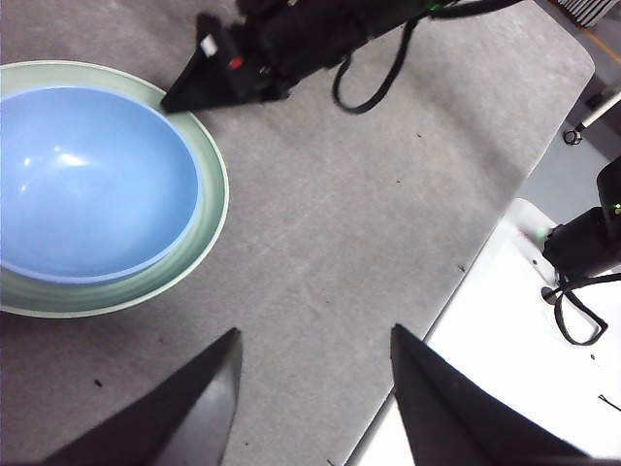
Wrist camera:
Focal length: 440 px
Operator: Do the gripper's fingertips sit more than 42 cm away from the green plate seen at (x=26, y=296), measured in a straight line?
Robot: no
Operator: Can you tell if your hand is to the left of the blue bowl seen at (x=102, y=182)?
Robot: no
Operator: Ignoring horizontal offset, is the green plate seen at (x=26, y=296) down or up from the blue bowl seen at (x=102, y=182) in the frame?
Robot: down
Operator: Does a 30 cm forward stroke of the gripper carry the fingertips past the blue bowl seen at (x=102, y=182)?
Robot: yes
